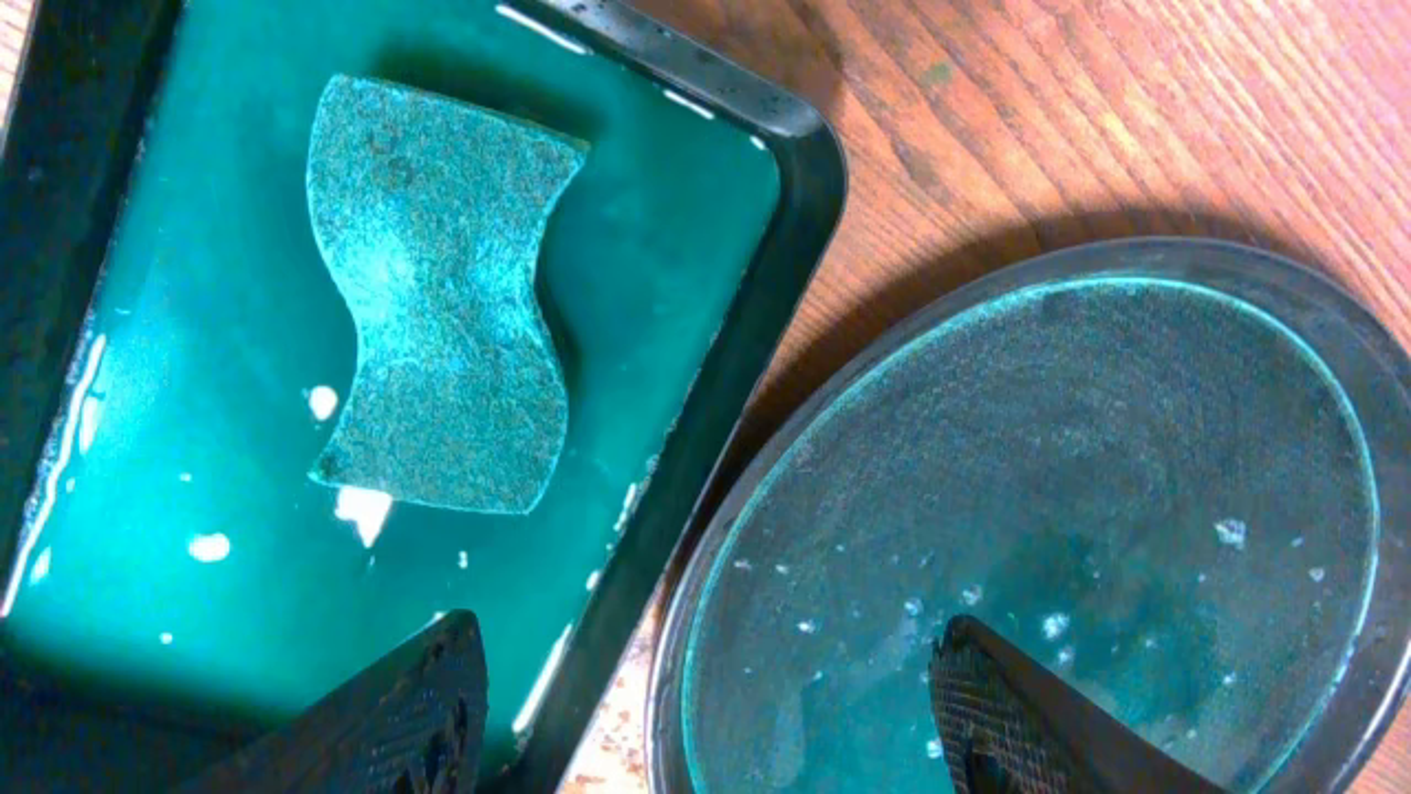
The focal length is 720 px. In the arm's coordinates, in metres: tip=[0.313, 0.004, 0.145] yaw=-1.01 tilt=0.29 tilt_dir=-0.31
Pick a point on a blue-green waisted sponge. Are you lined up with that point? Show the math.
Blue-green waisted sponge: pixel (431, 298)
Spot straight below the gripper: (604, 379)
Error right in the image ≈ -0.048 m
Error up in the image ≈ 0.030 m
Image right, in the arm's axes = (cos(yaw), sin(yaw)) = (cos(-1.01), sin(-1.01)) = (0.532, -0.847)
Image up, in the arm's axes = (-sin(yaw), cos(yaw)) = (0.847, 0.532)
Move = error right × image right + error up × image up = -0.048 × (0.532, -0.847) + 0.030 × (0.847, 0.532) = (0.000, 0.057) m
New position = tip + move = (0.313, 0.004) + (0.000, 0.057) = (0.313, 0.061) m
Distance to move = √(0.000² + 0.057²) = 0.057 m
Lined up (within 0.02 m)? 0.057 ≥ 0.02, so no
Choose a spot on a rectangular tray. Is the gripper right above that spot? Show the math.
Rectangular tray: pixel (805, 179)
Spot straight below the gripper: (604, 379)
Error right in the image ≈ 0.062 m
Error up in the image ≈ 0.064 m
Image right, in the arm's axes = (cos(yaw), sin(yaw)) = (cos(-1.01), sin(-1.01)) = (0.532, -0.847)
Image up, in the arm's axes = (-sin(yaw), cos(yaw)) = (0.847, 0.532)
Move = error right × image right + error up × image up = 0.062 × (0.532, -0.847) + 0.064 × (0.847, 0.532) = (0.087, -0.018) m
New position = tip + move = (0.313, 0.004) + (0.087, -0.018) = (0.400, -0.014) m
Distance to move = √(0.087² + (-0.018)²) = 0.089 m
Lined up (within 0.02 m)? 0.089 ≥ 0.02, so no
